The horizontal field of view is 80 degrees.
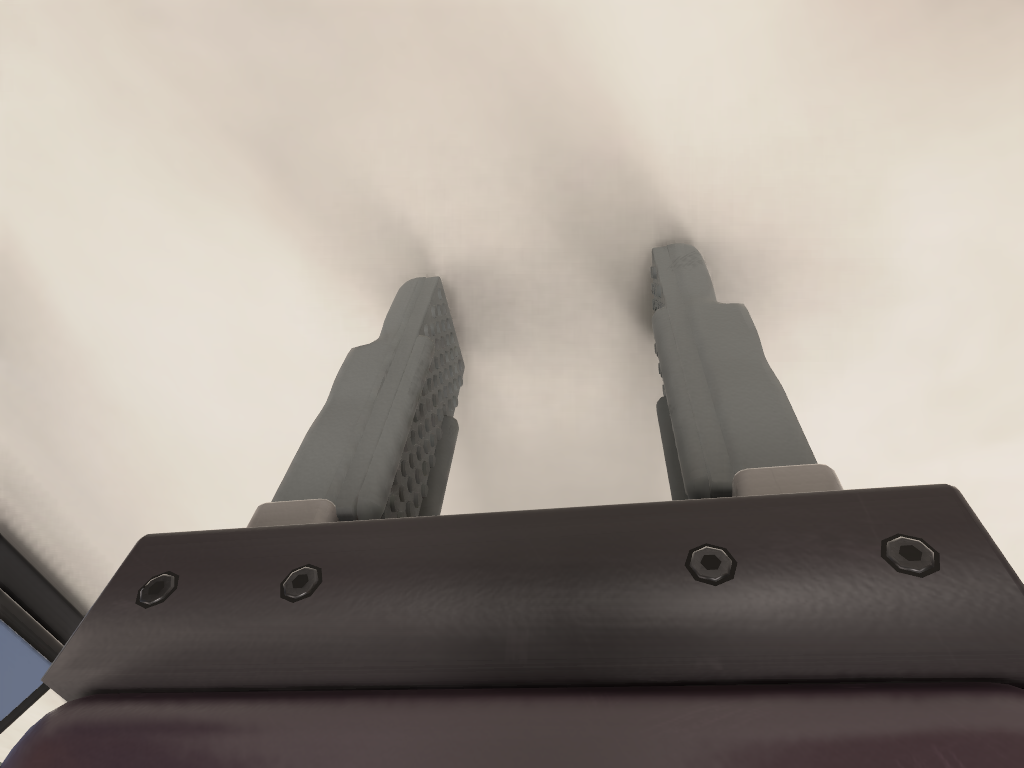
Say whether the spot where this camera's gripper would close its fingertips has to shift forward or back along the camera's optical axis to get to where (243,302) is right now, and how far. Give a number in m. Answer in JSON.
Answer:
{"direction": "forward", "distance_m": 0.022}

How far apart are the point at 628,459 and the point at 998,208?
10.5cm

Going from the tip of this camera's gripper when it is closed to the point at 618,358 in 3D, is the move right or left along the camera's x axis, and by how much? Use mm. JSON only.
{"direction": "right", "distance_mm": 19}

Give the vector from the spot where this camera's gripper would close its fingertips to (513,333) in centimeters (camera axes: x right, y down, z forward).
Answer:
(-0.9, 0.5, 1.1)

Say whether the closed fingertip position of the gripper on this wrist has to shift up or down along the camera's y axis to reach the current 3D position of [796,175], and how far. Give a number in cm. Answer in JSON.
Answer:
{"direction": "up", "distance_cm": 2.5}

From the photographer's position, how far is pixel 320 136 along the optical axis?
0.140 metres

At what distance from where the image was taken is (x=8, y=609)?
27.4 centimetres

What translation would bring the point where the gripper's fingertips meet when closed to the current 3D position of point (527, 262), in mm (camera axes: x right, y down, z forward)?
(-6, -12, -2)

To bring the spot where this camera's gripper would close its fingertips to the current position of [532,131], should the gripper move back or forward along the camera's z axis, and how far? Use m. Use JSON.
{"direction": "back", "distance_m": 0.022}

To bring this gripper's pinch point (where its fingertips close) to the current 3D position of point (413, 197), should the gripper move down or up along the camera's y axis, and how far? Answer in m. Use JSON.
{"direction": "up", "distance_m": 0.026}

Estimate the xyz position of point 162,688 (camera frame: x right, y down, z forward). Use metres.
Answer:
(-0.035, 0.031, 0.061)

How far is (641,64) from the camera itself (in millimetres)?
119

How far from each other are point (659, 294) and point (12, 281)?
7.55 inches

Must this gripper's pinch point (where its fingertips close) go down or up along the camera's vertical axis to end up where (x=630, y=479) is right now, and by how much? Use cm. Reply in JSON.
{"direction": "down", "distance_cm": 4.8}

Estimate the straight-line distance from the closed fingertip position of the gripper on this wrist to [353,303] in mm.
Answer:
55

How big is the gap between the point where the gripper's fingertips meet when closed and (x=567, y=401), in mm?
33

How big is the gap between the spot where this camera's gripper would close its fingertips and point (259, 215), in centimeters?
7.8

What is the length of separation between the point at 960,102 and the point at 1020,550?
0.137 meters

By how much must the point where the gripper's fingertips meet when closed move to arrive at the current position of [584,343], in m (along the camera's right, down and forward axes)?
(0.009, 0.007, 0.009)

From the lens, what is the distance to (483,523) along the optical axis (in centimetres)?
6.9
